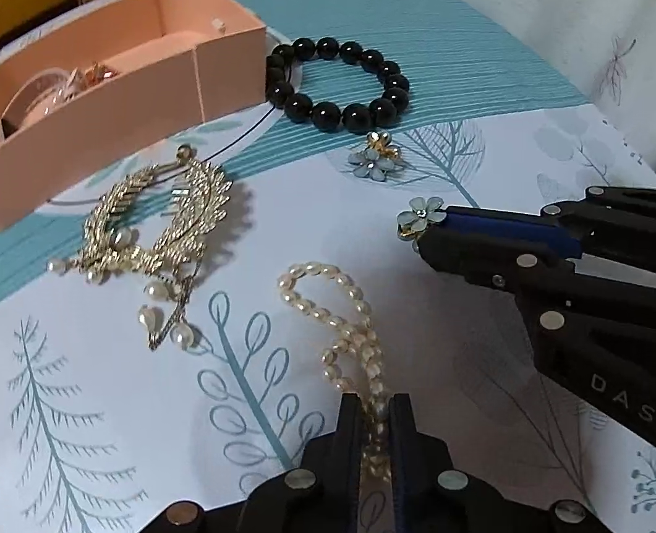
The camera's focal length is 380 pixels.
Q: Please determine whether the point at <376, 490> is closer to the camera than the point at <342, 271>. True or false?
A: true
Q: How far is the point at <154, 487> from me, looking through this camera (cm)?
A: 10.6 cm
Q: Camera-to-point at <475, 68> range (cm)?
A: 24.6 cm
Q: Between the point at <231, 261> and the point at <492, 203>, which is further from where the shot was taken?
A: the point at <492, 203>
